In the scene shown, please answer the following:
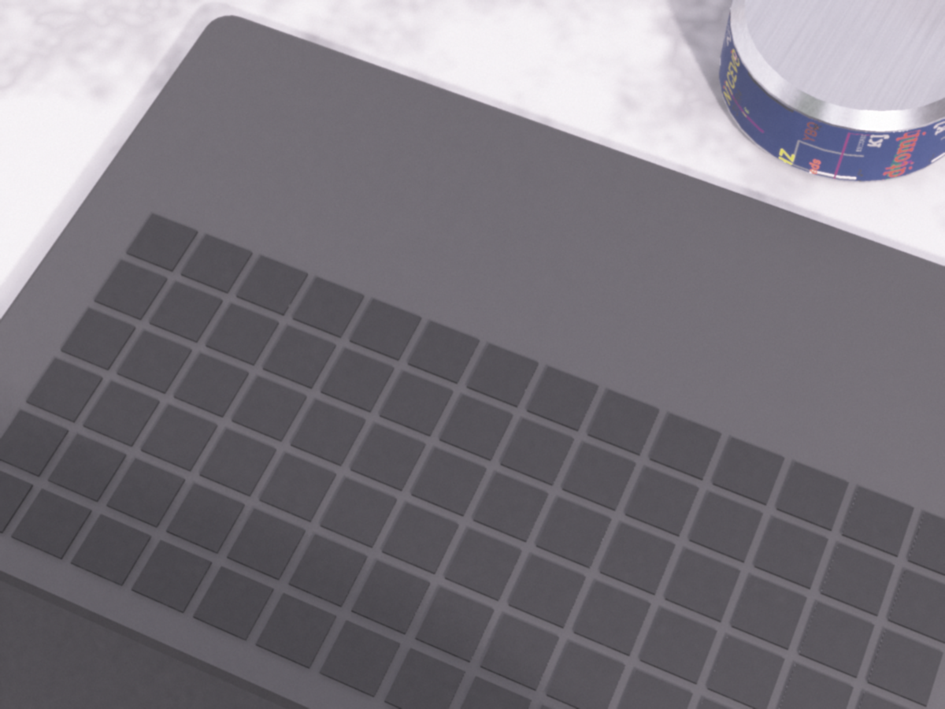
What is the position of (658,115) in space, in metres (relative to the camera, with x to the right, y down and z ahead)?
(0.062, -0.080, 0.540)

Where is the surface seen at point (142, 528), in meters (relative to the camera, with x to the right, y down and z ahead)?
(-0.091, 0.048, 0.449)

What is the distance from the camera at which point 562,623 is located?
1.425 ft

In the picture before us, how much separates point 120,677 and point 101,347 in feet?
0.393

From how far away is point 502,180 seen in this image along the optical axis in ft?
1.675

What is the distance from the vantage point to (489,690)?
1.393 ft

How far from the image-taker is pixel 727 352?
47.9 cm

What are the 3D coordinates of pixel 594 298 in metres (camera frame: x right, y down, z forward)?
(0.037, -0.017, 0.488)

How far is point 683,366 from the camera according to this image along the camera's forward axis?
18.76 inches

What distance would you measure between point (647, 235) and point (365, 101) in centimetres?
10.3

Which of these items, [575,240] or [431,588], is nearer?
[431,588]

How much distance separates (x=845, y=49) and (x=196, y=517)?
0.247m

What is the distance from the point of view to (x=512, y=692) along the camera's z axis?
1.392 ft

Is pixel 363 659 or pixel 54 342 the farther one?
pixel 54 342

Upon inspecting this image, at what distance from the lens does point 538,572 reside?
0.442 m

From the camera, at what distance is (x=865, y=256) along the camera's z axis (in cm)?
49.7

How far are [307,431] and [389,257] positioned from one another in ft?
0.211

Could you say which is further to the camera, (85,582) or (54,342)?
(54,342)

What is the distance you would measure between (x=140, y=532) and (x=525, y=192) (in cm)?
16.0

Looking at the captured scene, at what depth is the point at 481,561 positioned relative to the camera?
1.454 ft

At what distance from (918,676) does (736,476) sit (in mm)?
73
